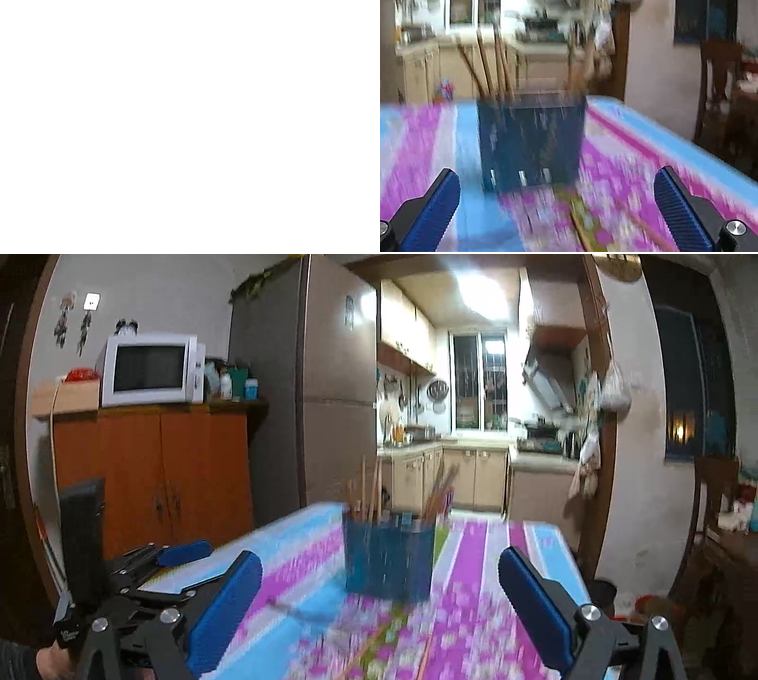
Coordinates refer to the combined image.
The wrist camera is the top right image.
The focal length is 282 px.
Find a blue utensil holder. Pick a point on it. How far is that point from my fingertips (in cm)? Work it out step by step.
Where the fingertips would meet: at (555, 165), depth ≈ 13.1 cm
Blue utensil holder: at (532, 142), depth ≈ 35.4 cm
Ahead = object depth - fingertip depth = 35.4 - 13.1 = 22.3 cm
Right of the fingertips ≈ -3.0 cm
Down from the fingertips ≈ 3.0 cm
Total distance = √(ahead² + right² + down²) = √(22.3² + (-3.0)² + 3.0²) = 22.7 cm
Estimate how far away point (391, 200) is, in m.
0.320
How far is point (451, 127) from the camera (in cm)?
59.6
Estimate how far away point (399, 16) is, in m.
2.845
